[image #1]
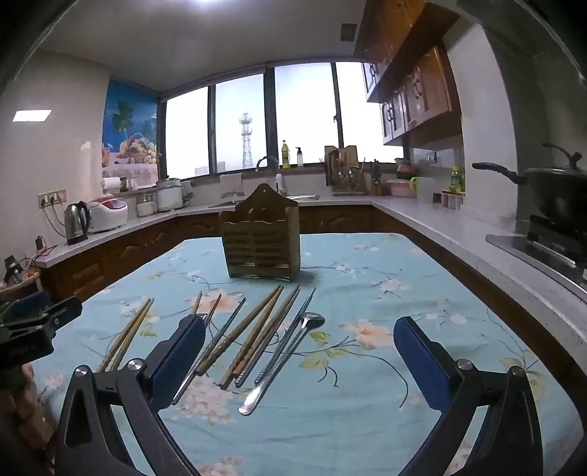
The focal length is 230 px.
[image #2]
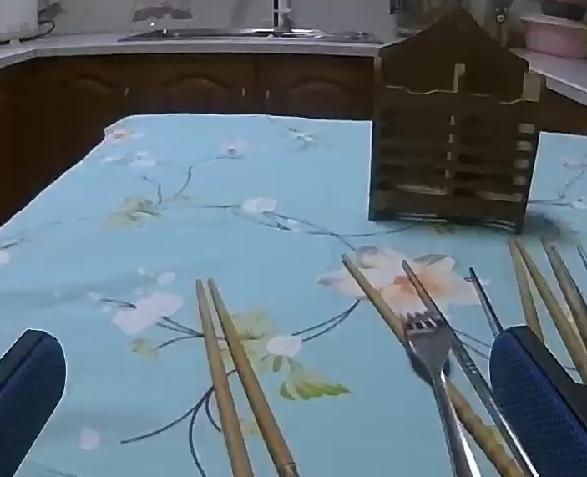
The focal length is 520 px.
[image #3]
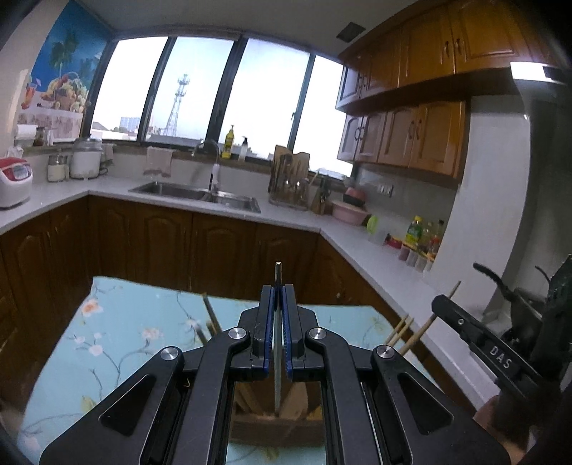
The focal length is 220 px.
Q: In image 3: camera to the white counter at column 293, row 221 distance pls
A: 1.264 m
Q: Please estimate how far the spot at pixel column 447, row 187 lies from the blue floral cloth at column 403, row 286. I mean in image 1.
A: 1.299 m
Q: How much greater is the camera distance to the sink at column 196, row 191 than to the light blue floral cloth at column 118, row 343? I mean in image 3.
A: 1.180 m
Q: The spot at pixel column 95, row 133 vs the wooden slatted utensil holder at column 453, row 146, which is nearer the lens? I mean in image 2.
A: the wooden slatted utensil holder at column 453, row 146
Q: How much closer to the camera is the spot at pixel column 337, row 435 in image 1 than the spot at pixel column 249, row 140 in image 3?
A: 1.571 m
